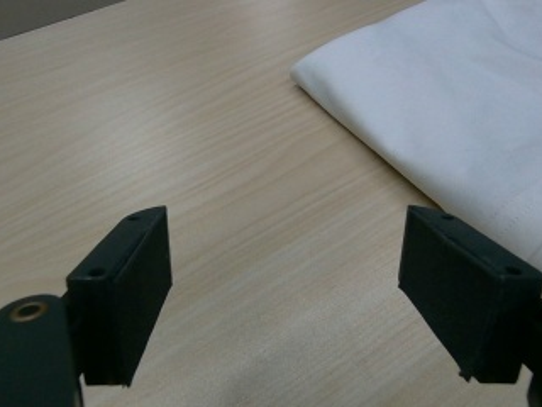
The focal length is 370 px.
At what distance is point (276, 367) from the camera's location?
0.455 feet

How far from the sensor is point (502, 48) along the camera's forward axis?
0.223 meters

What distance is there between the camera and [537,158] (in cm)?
16.1

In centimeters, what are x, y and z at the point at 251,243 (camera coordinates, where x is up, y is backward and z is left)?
(-1.9, -17.7, 1.0)

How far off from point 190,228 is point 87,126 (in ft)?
0.428

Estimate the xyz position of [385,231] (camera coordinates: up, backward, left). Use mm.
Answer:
(-13, -176, -54)

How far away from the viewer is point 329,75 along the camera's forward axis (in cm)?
23.2

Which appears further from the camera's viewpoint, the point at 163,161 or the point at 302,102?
the point at 302,102

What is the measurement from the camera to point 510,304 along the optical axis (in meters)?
0.069

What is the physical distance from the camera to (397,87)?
0.216m

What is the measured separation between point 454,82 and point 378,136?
0.057 metres

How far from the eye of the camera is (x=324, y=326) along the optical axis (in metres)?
0.148

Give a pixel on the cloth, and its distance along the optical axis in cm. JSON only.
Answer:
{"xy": [483, 102], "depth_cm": 19.8}

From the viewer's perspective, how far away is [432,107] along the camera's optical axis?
0.662ft

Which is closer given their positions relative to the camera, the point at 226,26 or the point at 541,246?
the point at 541,246

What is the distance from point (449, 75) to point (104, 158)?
8.45 inches

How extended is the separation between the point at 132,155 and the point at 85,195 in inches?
1.53

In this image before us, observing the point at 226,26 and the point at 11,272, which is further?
the point at 226,26
